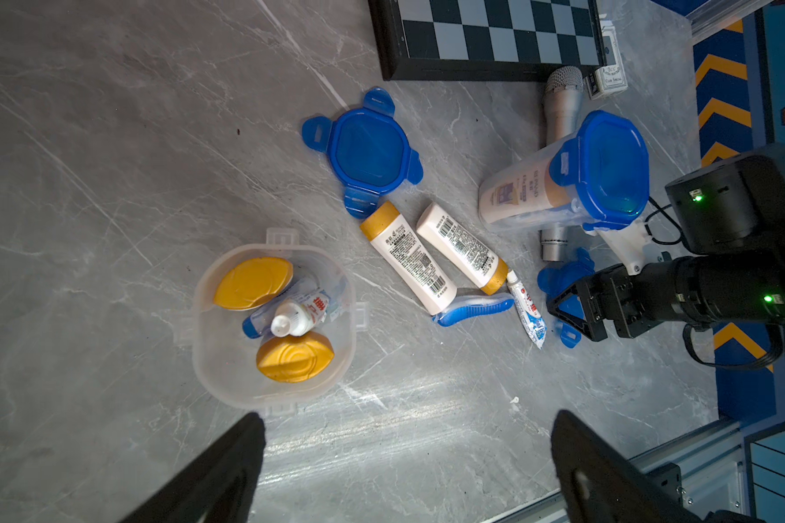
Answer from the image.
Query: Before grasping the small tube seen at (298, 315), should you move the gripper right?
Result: no
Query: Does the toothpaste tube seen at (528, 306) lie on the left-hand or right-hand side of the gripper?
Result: right
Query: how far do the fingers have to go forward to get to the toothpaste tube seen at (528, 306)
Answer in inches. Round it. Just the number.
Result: 9
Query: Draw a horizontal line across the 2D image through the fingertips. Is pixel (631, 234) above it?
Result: yes
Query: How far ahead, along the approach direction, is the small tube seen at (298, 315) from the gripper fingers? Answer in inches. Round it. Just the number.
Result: 3
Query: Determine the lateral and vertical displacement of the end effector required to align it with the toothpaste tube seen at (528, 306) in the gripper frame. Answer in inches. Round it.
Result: 6 to the right, 5 down
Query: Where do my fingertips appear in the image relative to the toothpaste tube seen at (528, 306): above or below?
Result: below
